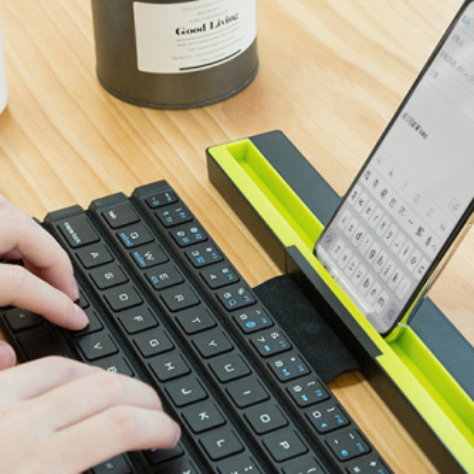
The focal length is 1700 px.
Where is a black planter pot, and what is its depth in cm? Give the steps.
Pixel: (173, 24)
Opposite edges: (92, 9), (256, 41)
Size in the image = sqrt((256 - 92)^2 + (41 - 9)^2) = 167 px
True size: about 8.7 cm
Distance from the camera = focal length * true size / size in the image = 1700 * 8.7 / 167 = 88.6 cm
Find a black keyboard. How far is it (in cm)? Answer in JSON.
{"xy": [224, 408], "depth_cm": 73.4}
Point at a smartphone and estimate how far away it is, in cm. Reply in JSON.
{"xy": [440, 159], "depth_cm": 73.5}
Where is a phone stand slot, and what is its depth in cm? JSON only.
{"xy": [406, 351], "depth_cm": 75.3}
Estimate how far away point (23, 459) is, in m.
0.681
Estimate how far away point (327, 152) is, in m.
0.887
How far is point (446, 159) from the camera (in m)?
0.732
